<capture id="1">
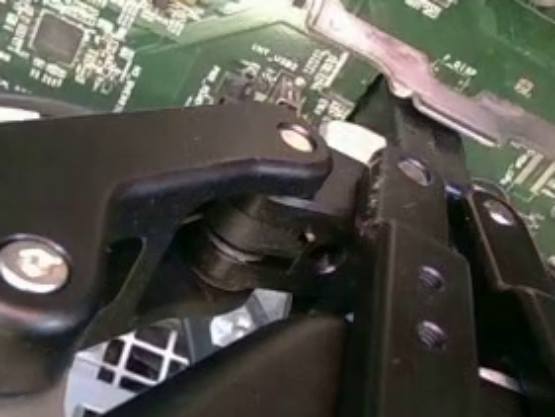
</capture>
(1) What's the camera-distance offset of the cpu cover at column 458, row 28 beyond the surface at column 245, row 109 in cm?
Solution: 7.4
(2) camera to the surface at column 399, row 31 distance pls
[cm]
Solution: 19.4
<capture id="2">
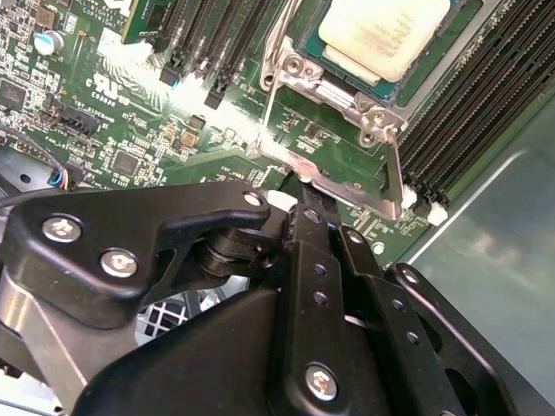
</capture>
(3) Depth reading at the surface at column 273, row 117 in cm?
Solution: 19.1
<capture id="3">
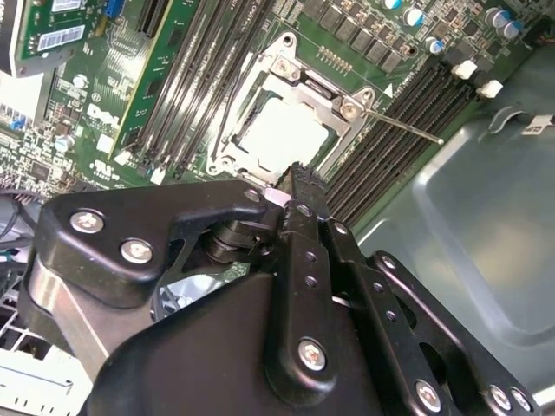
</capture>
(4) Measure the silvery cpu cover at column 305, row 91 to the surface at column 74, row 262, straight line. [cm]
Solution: 16.3
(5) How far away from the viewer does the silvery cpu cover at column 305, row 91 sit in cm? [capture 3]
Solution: 19.7
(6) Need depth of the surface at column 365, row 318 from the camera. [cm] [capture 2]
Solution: 9.3
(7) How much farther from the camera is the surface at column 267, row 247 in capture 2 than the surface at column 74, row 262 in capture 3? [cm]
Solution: 5.3
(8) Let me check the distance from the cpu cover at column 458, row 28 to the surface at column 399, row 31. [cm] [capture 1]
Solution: 1.5
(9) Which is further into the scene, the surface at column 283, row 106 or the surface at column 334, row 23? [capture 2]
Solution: surface at column 283, row 106
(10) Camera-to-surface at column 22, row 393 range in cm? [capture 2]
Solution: 18.1
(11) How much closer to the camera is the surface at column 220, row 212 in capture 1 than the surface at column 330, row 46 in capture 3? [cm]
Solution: 7.8
